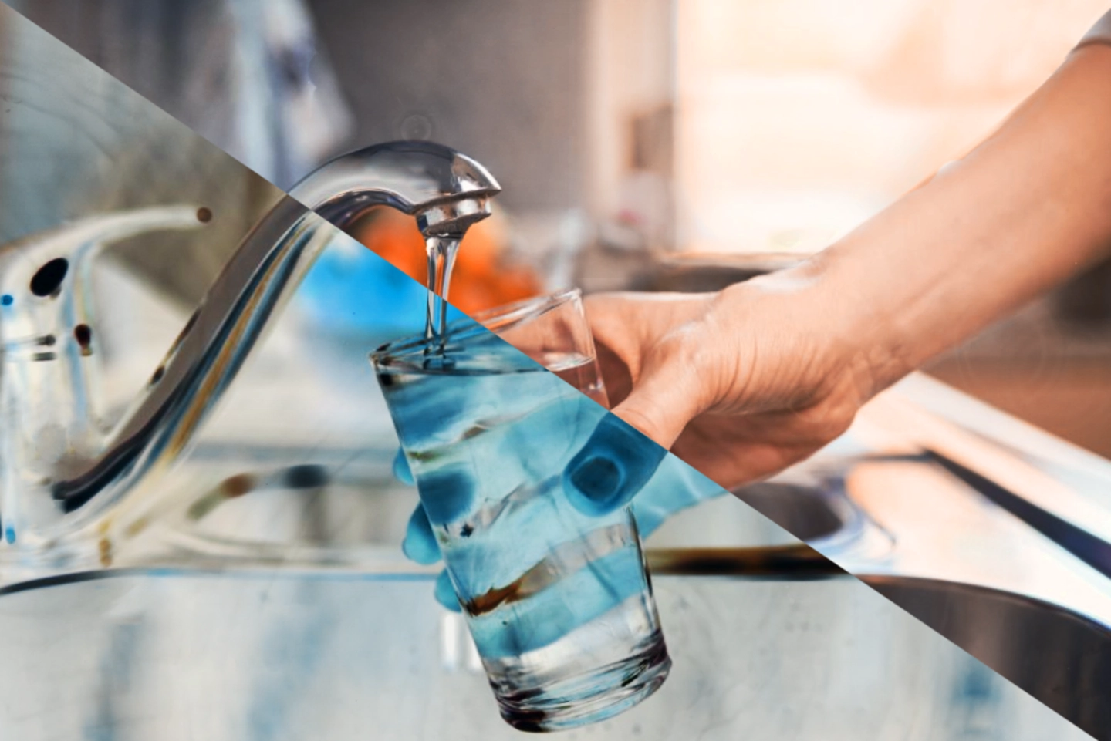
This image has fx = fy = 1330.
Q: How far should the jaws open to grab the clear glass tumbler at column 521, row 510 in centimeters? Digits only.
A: 6.3
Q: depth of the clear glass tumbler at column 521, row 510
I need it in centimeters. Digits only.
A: 43.8
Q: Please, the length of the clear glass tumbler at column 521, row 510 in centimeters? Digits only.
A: 13.8
